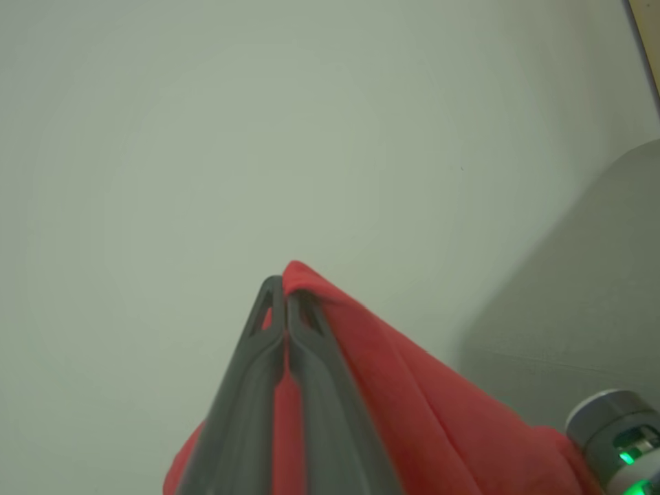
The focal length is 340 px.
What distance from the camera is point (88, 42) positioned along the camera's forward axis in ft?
1.19

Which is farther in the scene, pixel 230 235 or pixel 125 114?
pixel 230 235

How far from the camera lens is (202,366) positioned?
45.1 centimetres

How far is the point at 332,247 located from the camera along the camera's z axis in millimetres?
578

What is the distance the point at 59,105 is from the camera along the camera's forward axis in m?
0.35

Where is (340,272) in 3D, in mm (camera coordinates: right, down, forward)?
(17, 42, 578)

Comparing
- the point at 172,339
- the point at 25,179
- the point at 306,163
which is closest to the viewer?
the point at 25,179

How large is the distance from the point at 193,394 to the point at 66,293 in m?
0.21

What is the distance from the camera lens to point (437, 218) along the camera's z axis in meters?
0.70

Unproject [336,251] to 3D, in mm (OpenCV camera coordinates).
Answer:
(10, 6, 582)

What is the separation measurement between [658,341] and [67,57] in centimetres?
81.4

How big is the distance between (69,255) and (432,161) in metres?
0.62

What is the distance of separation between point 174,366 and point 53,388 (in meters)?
0.14

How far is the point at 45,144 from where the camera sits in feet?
1.14

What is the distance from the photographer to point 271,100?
50.2cm

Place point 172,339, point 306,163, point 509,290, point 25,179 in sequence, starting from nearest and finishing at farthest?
point 25,179 < point 172,339 < point 306,163 < point 509,290

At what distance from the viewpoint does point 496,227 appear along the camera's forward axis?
2.563 feet

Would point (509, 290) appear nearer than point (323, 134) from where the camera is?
No

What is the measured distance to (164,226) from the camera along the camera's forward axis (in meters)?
0.43

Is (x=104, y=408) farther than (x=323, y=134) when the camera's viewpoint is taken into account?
No

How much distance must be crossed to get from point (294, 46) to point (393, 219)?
34.5 centimetres

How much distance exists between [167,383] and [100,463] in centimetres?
11.7

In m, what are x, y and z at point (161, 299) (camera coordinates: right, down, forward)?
(-0.223, 0.070, 0.426)
